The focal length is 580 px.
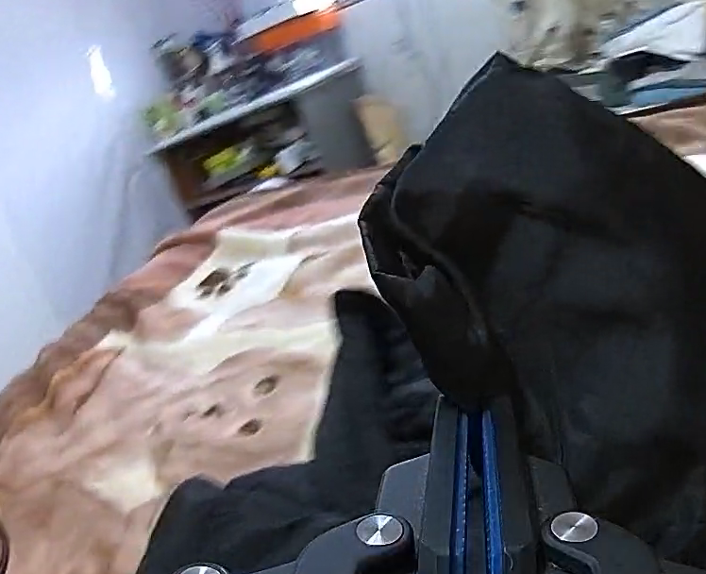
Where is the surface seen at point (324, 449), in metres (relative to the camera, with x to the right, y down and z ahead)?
(-0.028, 0.141, 0.496)

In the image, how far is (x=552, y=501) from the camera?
0.08 meters

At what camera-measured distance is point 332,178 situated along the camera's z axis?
4.425 ft

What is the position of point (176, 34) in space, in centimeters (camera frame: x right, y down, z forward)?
(-77.9, -102.7, 220.3)

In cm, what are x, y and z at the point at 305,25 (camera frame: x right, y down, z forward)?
(-19.7, -90.9, 191.0)

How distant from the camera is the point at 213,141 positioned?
6.895 ft

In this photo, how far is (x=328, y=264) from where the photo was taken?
3.170ft

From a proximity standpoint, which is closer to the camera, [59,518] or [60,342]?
[59,518]

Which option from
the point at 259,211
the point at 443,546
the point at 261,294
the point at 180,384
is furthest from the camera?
the point at 259,211

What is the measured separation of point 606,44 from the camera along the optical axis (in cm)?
154.8

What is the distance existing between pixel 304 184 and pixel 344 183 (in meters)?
0.13

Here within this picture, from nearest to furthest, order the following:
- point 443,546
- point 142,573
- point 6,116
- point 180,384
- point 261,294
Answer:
point 443,546 < point 142,573 < point 180,384 < point 261,294 < point 6,116

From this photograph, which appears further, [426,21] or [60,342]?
[426,21]

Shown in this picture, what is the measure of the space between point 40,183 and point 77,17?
63.7 cm

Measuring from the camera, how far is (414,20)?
1.90 meters

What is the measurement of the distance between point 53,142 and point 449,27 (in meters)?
1.41

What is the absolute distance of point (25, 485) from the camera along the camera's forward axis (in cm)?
65.5

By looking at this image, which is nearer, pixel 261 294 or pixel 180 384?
pixel 180 384

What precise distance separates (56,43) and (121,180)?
556 mm

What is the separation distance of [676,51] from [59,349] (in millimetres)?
1658

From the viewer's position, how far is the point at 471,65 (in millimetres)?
1899

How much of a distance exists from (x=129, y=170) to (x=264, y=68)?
61.3 centimetres

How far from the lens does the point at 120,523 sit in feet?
1.85
